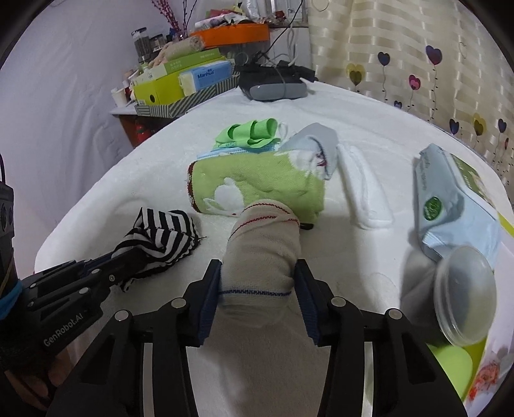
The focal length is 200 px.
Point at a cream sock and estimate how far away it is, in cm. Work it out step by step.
Position in the image: (263, 246)
Opposite edges: (224, 255), (293, 270)
Size in the image = √((293 − 224)² + (270 − 255)²) = 71 px
Real size ≈ 4.0 cm
Depth = focal length × real size / size in the image = 200 × 4.0 / 71 = 11.3 cm
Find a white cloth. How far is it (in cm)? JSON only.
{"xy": [366, 194], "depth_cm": 15.7}
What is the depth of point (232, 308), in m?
0.10
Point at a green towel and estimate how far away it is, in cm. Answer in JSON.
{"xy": [222, 184], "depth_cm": 15.4}
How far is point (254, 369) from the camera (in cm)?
10.3
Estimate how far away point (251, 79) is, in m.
0.33
